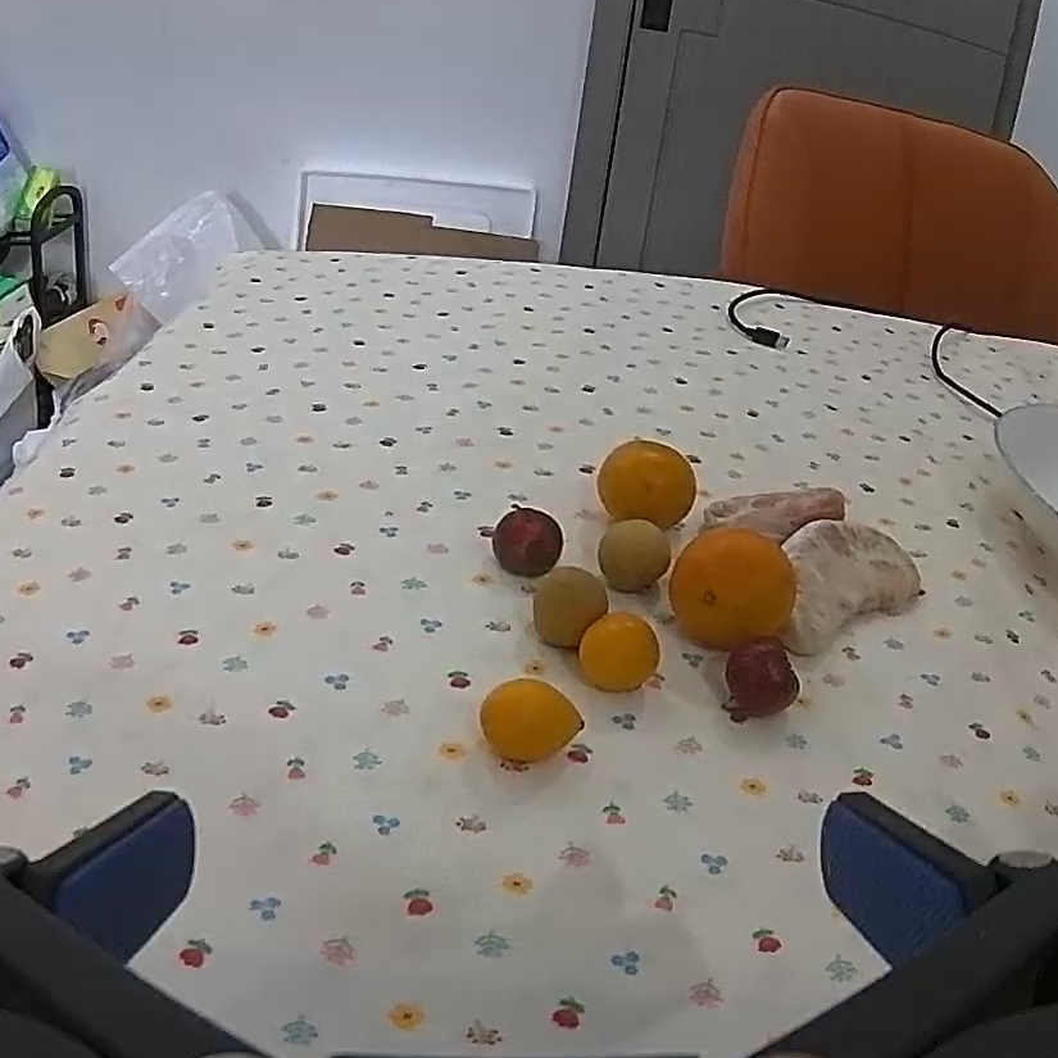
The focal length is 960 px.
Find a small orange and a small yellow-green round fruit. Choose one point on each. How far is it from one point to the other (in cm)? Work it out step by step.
Small orange: at (732, 577), depth ≈ 31.1 cm
Small yellow-green round fruit: at (570, 600), depth ≈ 31.1 cm
Difference across the image ≈ 5.4 cm
Depth difference = 31.1 - 31.1 = 0.0 cm
Straight-line distance = √(difference across the image² + depth difference²) = √(5.4² + 0.0²) = 5.4 cm
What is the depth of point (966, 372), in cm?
61.7
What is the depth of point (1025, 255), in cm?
84.0
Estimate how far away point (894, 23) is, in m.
1.538
